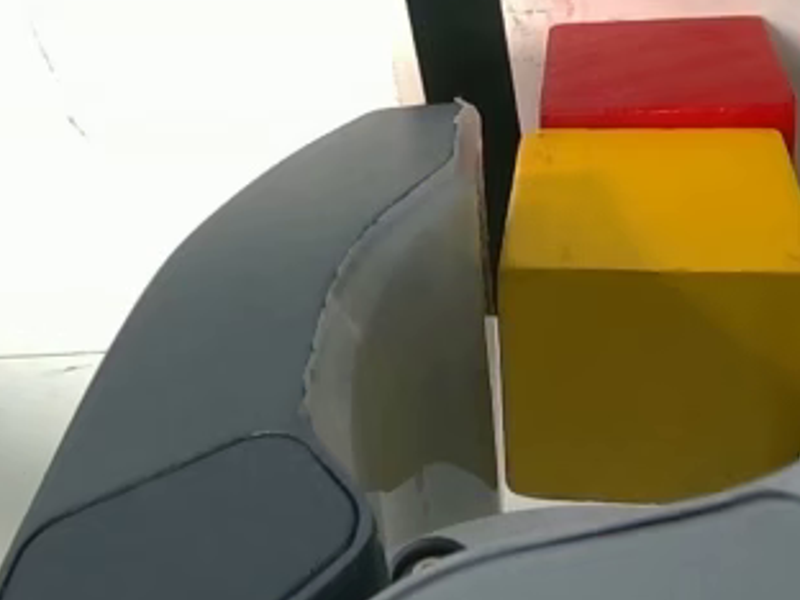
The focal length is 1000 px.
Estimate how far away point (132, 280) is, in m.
0.235
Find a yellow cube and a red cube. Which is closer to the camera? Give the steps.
Yellow cube: pixel (660, 275), depth ≈ 12.1 cm
Red cube: pixel (675, 70), depth ≈ 16.7 cm
Comparison: 12.1 < 16.7
Closer to the camera: yellow cube
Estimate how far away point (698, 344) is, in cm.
12.3
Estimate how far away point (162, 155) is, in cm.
21.7
